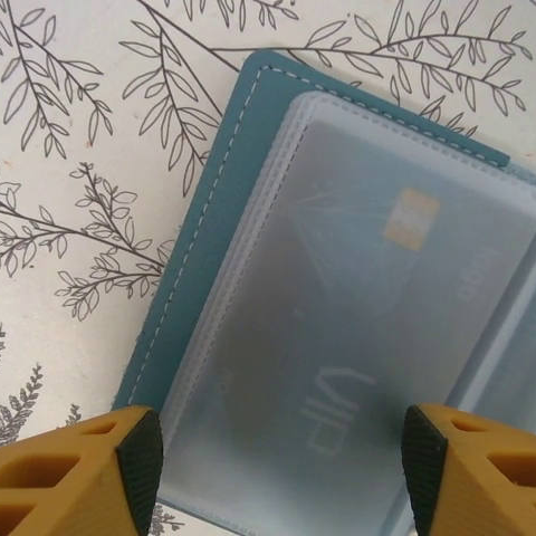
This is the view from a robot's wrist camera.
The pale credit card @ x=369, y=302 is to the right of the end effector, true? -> Yes
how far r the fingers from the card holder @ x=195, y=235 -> 45 millimetres
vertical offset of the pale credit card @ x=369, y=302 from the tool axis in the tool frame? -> Up by 24 millimetres
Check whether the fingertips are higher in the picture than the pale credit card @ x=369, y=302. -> No
